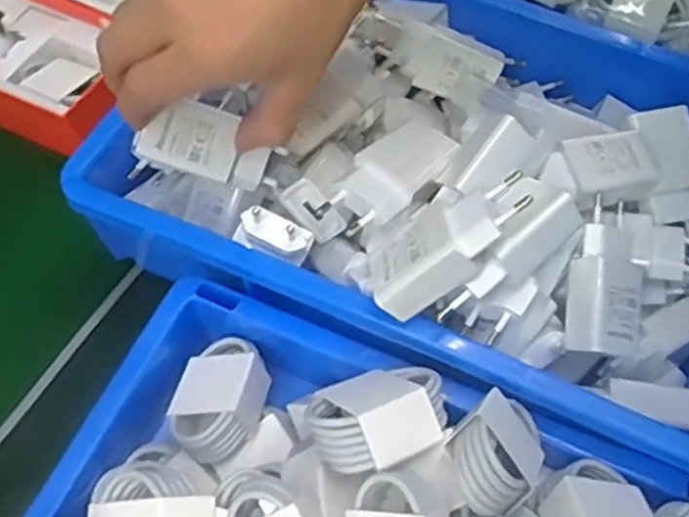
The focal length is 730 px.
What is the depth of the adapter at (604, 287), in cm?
37.6
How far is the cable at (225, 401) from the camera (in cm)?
37.1
